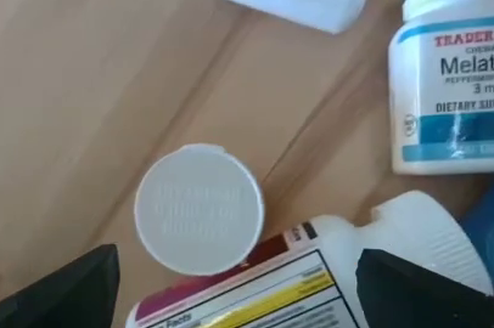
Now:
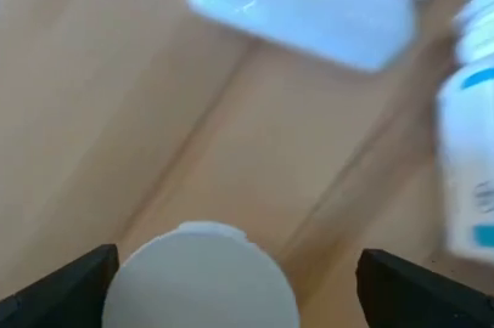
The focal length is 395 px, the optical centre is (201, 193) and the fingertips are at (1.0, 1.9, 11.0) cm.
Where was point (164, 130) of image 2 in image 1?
[173, 87]
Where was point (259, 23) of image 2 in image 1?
out of view
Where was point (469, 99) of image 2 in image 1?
[402, 51]
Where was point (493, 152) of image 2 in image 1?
[416, 90]
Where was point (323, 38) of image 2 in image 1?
[293, 4]
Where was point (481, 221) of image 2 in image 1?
[407, 142]
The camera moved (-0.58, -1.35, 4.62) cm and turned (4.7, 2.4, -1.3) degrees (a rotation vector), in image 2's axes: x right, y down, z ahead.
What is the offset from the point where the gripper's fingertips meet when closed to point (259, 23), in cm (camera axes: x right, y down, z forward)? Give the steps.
In image 1: out of view, so can't triangulate
Estimated depth ≈ 14.0 cm
Right of the camera = (x - centre x) · depth / focal length = (259 - 201) · 14.0 / 395 = 2.1 cm
Down from the camera = (y - centre y) · depth / focal length = (23 - 193) · 14.0 / 395 = -6.0 cm
Offset = (right, down, depth) - fingertips = (2.1, -6.0, 14.0) - (1.0, 1.9, 11.0) = (1.1, -7.9, 3.0) cm
Between the fingers? no
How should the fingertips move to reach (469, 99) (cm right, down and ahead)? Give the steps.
In image 1: (402, 51)
Lens distortion: small
Corrected for the turn = (402, 51) rotated by (-4.7, -2.4, 1.3) degrees = (380, 93)
Shift in x = 380 - 469 = -89 px
Pixels from centre = 380 - 201 = 179 px
Depth = (focal length · move right - pixels from centre · move ahead) / shift = (395 · (-0.58) - 179 · 4.62) / (-89) = (-229.1 - 826.98) / (-89) = -1056.08 / (-89) = 11.9 cm
Right of the camera = (x - centre x) · depth / focal length = (469 - 201) · 11.9 / 395 = 8.1 cm
Down from the camera = (y - centre y) · depth / focal length = (99 - 193) · 11.9 / 395 = -2.8 cm
Offset = (right, down, depth) - fingertips = (8.1, -2.8, 11.9) - (1.0, 1.9, 11.0) = (7.1, -4.7, 0.9) cm
Between the fingers? no
